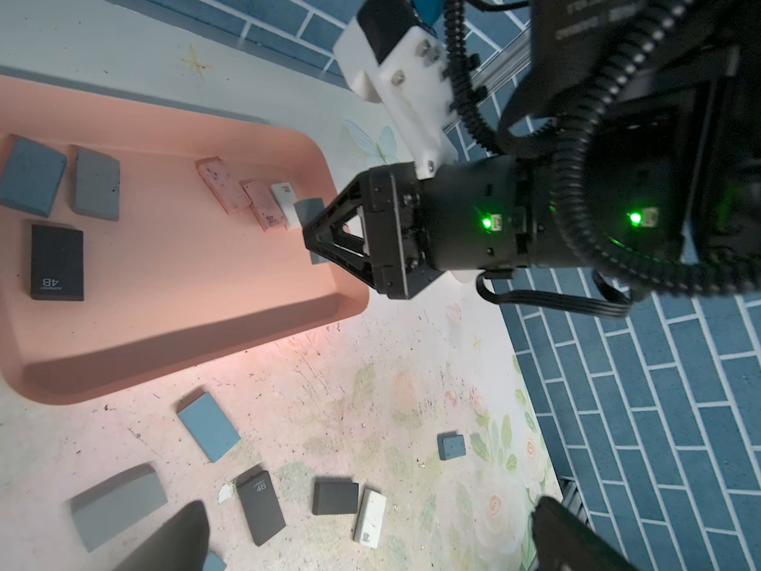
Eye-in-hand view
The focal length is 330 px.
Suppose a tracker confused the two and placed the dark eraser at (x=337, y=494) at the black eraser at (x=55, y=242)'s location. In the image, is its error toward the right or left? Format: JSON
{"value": "left"}
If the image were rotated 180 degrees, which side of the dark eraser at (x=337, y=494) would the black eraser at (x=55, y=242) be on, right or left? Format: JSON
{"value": "right"}
